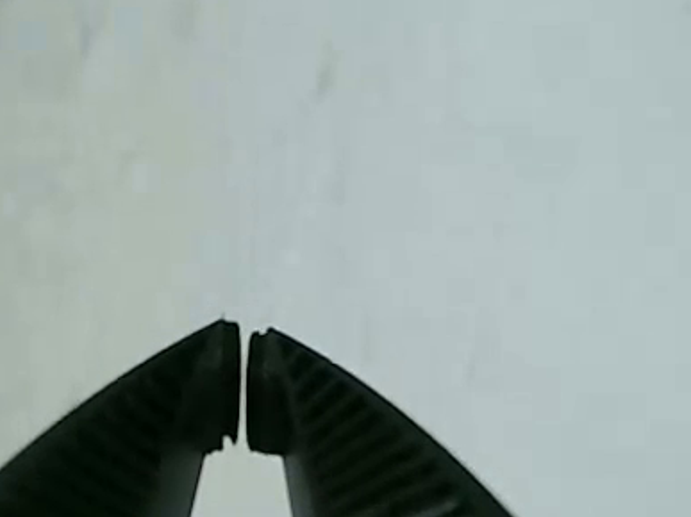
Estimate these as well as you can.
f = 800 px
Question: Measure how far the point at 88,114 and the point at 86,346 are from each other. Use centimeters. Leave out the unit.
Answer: 7.7

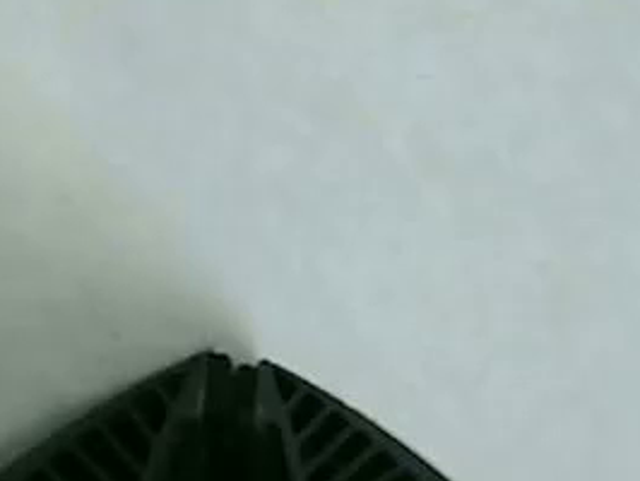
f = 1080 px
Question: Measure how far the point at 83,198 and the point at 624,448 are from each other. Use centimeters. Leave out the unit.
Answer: 10.6

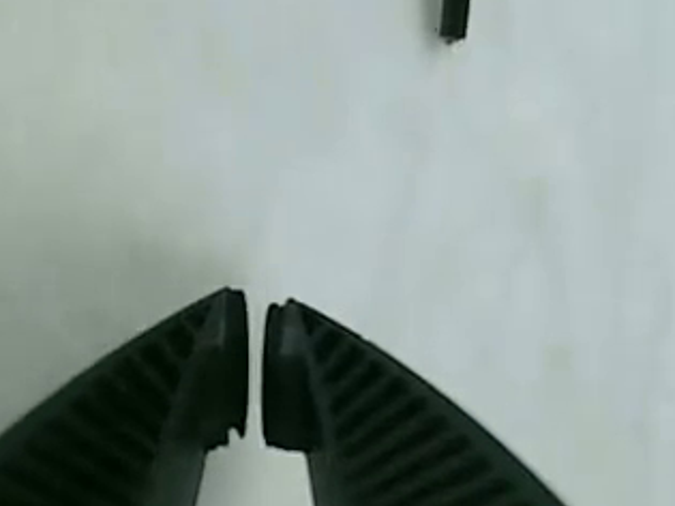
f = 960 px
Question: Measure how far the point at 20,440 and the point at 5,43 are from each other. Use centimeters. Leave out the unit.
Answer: 7.9

